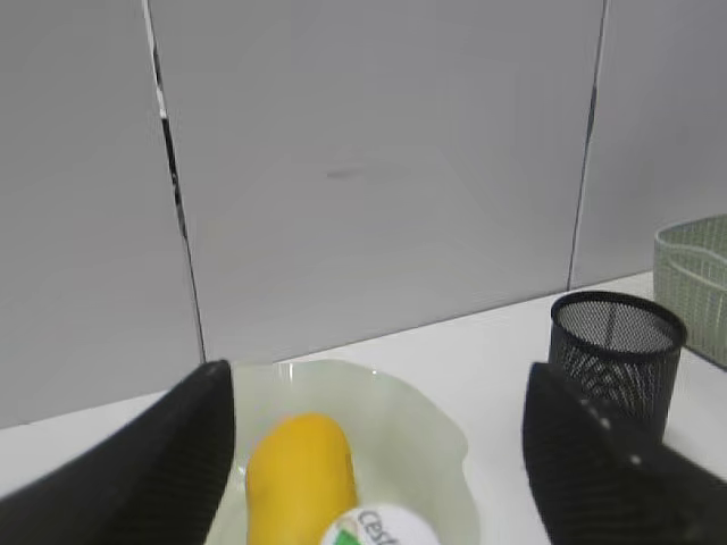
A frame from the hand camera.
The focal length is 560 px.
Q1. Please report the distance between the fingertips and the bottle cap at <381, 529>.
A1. 4.1 centimeters

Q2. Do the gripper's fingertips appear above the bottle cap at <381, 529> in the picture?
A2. yes

